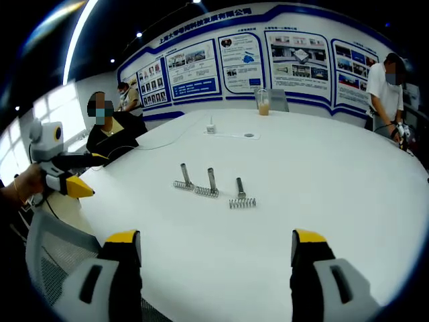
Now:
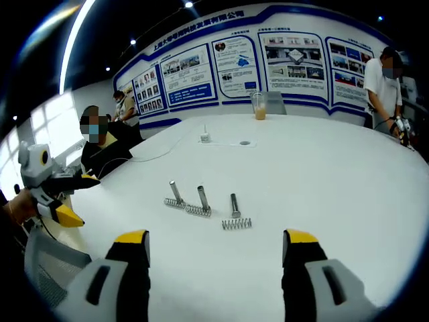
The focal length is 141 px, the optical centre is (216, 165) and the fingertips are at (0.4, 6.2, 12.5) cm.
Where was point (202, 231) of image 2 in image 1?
[209, 212]
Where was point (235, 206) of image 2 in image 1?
[240, 188]
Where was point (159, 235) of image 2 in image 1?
[165, 217]
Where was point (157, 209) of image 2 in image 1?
[166, 192]
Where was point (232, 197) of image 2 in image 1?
[238, 180]
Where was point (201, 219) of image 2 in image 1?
[208, 199]
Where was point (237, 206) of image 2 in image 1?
[242, 188]
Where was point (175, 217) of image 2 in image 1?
[183, 199]
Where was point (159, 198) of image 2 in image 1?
[167, 182]
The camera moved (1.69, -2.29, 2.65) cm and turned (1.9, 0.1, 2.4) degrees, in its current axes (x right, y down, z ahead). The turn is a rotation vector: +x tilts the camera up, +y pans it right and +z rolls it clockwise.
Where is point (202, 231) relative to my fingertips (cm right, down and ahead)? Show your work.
Match in image 1: (209, 212)
Lens distortion: too large to triangulate
Estimated depth ≈ 23.3 cm
Right of the camera ≈ -2.5 cm
Down from the camera ≈ 11.8 cm
Offset = (right, down, depth) - fingertips = (-2.5, 11.8, 23.3) - (0.4, 6.2, 12.5) = (-2.9, 5.6, 10.8) cm
Would the fingertips close on that exact spot? no
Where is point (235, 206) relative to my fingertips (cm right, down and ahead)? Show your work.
Match in image 1: (240, 188)
Lens distortion: too large to triangulate
Estimated depth ≈ 25.8 cm
Right of the camera = (x - centre x) · depth / focal length = (235 - 216) · 25.8 / 141 = 3.5 cm
Down from the camera = (y - centre y) · depth / focal length = (206 - 165) · 25.8 / 141 = 7.5 cm
Offset = (right, down, depth) - fingertips = (3.5, 7.5, 25.8) - (0.4, 6.2, 12.5) = (3.1, 1.3, 13.3) cm
Would the fingertips close on that exact spot? no
